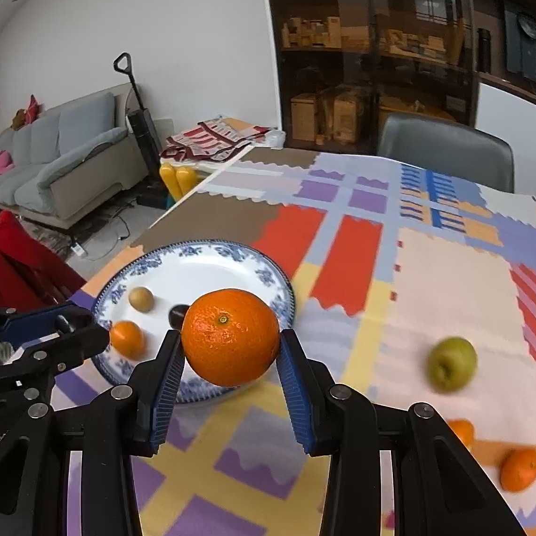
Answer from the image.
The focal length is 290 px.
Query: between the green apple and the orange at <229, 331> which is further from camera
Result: the green apple
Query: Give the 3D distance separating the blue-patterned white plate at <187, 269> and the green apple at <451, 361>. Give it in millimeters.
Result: 297mm
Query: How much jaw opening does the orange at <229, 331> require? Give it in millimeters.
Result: 38mm
